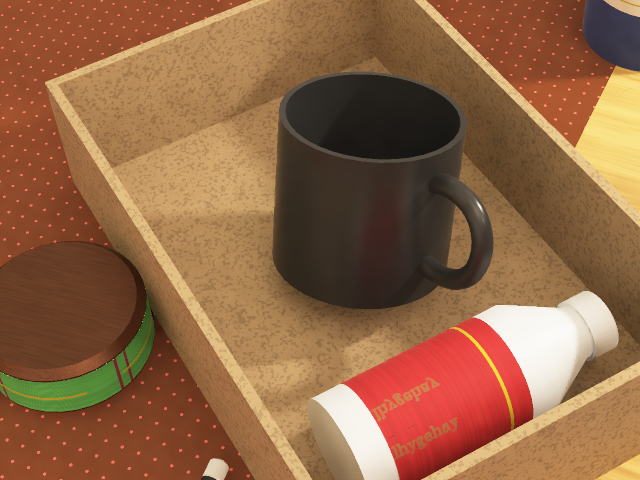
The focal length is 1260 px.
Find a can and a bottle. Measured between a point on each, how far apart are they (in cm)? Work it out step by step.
Can: pixel (71, 326), depth ≈ 59.8 cm
Bottle: pixel (458, 389), depth ≈ 54.0 cm
Offset across the image ≈ 17.9 cm
Depth offset = 59.8 - 54.0 = 5.8 cm
Straight-line distance = √(offset across the image² + depth offset²) = √(17.9² + 5.8²) = 18.8 cm
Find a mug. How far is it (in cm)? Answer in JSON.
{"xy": [372, 205], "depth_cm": 57.2}
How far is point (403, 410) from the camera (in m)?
0.534
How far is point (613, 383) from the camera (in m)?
0.515
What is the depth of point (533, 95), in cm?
73.4
